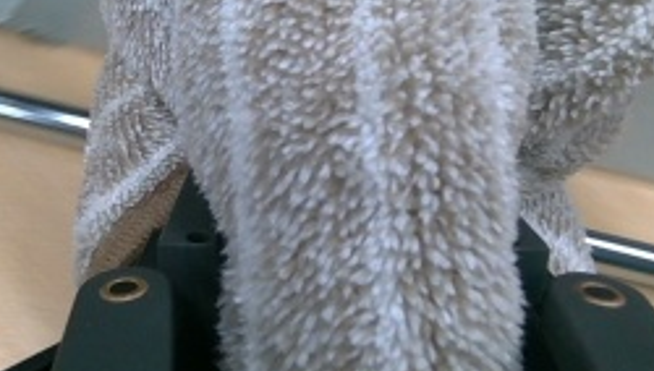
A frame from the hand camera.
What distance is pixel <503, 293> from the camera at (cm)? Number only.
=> 6.9
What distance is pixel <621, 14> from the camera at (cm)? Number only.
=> 7.9
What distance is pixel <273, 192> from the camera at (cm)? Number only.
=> 6.7
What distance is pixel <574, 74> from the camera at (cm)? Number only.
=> 8.1
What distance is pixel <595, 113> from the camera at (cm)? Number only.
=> 8.4
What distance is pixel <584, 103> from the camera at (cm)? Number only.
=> 8.3
